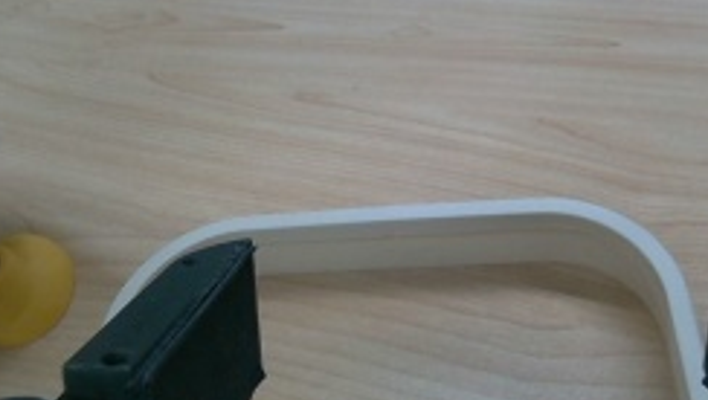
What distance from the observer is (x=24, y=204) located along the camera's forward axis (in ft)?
0.989

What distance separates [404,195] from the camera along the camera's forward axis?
0.820 feet

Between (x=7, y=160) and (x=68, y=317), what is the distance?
116mm

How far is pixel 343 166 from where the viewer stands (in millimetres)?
269

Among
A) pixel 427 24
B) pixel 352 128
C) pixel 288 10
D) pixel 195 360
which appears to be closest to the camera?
pixel 195 360

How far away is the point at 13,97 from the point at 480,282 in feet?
0.936

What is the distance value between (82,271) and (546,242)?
18.3 centimetres

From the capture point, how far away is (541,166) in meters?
0.243

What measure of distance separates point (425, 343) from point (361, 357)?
21 millimetres

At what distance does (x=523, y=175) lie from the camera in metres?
0.242

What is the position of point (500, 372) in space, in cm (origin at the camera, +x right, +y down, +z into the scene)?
(4.6, 5.4, 19.0)

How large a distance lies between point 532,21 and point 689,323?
19.0cm

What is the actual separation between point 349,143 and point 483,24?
0.098 metres

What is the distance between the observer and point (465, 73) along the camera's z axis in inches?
11.47

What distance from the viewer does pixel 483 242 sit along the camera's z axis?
8.32 inches

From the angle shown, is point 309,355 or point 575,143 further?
point 575,143

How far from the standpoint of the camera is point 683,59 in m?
0.265

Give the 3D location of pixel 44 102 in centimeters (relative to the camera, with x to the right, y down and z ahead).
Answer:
(-16.1, -5.1, 35.6)

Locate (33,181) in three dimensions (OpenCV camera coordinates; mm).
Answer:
(-147, -8, 312)

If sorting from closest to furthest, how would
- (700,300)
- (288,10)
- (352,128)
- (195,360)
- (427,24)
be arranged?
(195,360)
(700,300)
(352,128)
(427,24)
(288,10)

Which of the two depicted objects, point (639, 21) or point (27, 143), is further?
point (27, 143)

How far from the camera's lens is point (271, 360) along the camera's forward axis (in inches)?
8.42

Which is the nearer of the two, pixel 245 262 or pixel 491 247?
pixel 245 262
